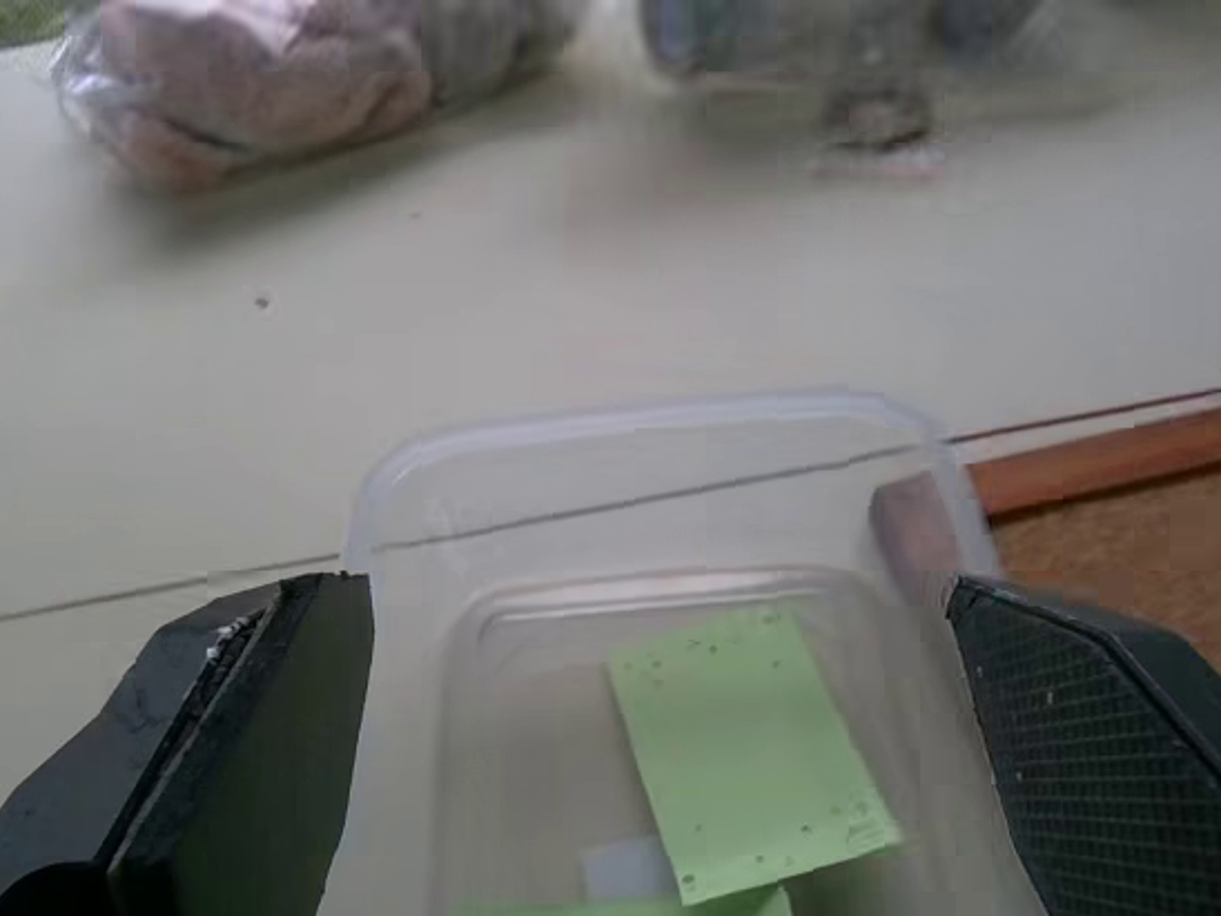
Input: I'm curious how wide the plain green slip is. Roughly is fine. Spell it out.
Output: five centimetres
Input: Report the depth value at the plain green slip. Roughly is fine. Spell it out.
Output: twenty centimetres
